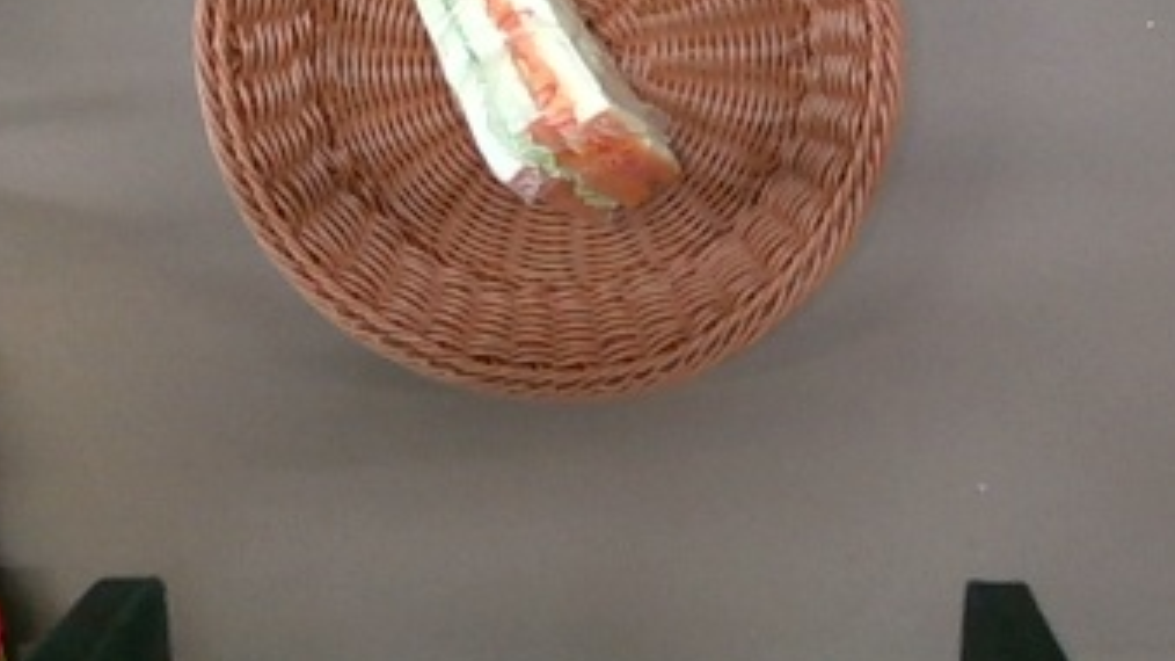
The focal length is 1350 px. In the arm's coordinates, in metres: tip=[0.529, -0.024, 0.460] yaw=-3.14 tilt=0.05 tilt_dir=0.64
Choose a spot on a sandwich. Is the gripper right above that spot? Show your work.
Sandwich: pixel (544, 50)
Where the gripper would land: (684, 94)
Gap right in the image ≈ -0.049 m
Gap up in the image ≈ 0.029 m
Image right, in the arm's axes = (cos(yaw), sin(yaw)) = (cos(-3.14), sin(-3.14)) = (-1.000, -0.002)
Image up, in the arm's axes = (-sin(yaw), cos(yaw)) = (0.002, -1.000)
Move = gap right × image right + gap up × image up = -0.049 × (-1.000, -0.002) + 0.029 × (0.002, -1.000) = (0.049, -0.029) m
Goal = tip + move = (0.529, -0.024) + (0.049, -0.029) = (0.578, -0.053) m
Length of the move = √(0.049² + (-0.029)²) = 0.057 m
Lined up (within 0.02 m)? 0.057 ≥ 0.02, so no
